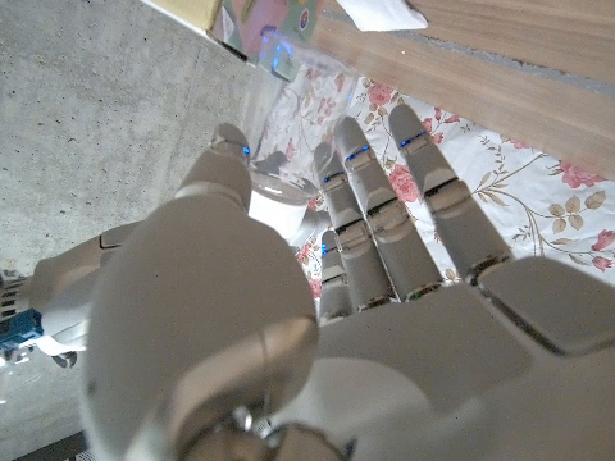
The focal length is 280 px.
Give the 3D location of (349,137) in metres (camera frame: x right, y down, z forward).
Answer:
(0.019, -0.038, 0.128)

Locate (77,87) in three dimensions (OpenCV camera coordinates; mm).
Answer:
(-490, -280, 637)

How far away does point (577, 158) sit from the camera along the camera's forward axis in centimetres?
35.4

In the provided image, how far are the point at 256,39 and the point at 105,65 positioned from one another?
0.686 meters

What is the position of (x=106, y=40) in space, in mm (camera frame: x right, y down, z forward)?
(-420, -367, 627)

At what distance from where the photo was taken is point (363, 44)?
0.408m

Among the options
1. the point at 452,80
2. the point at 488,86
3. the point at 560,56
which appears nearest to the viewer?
the point at 560,56

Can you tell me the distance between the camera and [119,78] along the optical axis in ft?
2.208

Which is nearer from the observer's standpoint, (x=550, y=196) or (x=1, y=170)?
(x=550, y=196)

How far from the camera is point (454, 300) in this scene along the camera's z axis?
0.213 feet

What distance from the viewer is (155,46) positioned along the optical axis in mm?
684

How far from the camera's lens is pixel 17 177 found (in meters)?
0.649

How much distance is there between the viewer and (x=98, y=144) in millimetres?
710

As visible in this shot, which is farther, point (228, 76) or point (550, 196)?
point (228, 76)

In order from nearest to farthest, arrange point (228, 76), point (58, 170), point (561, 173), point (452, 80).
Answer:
point (452, 80) → point (561, 173) → point (58, 170) → point (228, 76)

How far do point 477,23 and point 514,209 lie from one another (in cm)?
33.6

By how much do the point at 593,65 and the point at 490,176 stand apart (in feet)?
1.040

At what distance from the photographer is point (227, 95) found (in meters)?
0.843

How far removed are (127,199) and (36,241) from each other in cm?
21.6

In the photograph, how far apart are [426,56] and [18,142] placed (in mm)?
792

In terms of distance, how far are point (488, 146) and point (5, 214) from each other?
3.296 ft

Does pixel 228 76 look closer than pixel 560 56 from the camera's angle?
No

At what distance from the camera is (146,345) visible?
0.148ft
